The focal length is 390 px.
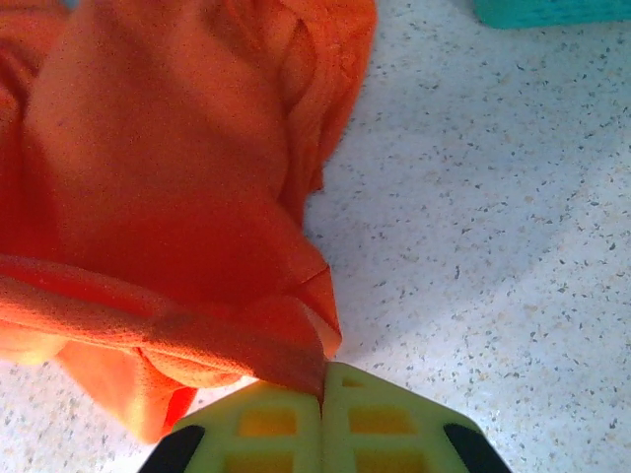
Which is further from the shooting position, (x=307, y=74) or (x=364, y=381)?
(x=307, y=74)

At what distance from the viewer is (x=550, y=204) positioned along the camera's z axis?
0.700 feet

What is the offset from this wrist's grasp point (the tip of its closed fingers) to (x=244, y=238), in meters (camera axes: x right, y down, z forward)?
(-0.032, -0.035, 0.069)

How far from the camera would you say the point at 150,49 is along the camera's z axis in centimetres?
17.2

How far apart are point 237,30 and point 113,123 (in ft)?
0.248

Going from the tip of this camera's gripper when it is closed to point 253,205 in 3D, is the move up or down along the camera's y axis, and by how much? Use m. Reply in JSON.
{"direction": "up", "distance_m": 0.050}

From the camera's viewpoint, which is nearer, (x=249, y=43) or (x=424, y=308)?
(x=249, y=43)

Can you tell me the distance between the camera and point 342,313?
0.219m

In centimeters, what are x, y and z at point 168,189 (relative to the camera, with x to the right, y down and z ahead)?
(-6.1, -2.1, 15.8)

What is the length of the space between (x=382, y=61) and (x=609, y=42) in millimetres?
126

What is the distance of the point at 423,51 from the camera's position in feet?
0.715

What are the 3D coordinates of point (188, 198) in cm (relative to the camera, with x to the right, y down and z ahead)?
(-5.3, -1.7, 15.9)

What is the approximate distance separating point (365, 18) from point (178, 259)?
16.5cm

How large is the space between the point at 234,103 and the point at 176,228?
63 millimetres

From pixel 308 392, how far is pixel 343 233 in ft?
0.493

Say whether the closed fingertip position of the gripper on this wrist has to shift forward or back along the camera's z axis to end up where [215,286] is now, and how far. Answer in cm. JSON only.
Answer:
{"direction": "forward", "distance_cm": 6.1}

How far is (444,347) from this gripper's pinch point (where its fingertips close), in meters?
0.144

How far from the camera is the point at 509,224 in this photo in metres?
0.215

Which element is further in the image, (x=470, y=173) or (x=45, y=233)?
(x=470, y=173)

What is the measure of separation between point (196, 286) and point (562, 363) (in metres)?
0.200

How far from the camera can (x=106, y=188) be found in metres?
0.154

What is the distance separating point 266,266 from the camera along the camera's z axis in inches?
6.45

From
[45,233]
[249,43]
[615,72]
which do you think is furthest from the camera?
[615,72]

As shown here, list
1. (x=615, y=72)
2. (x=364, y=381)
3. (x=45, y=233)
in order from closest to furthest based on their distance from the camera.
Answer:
(x=364, y=381)
(x=45, y=233)
(x=615, y=72)

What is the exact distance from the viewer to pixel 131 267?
0.485 feet

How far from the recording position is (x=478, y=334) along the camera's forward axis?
21.5 centimetres

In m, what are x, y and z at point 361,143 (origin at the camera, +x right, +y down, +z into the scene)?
(0.025, -0.055, 0.220)
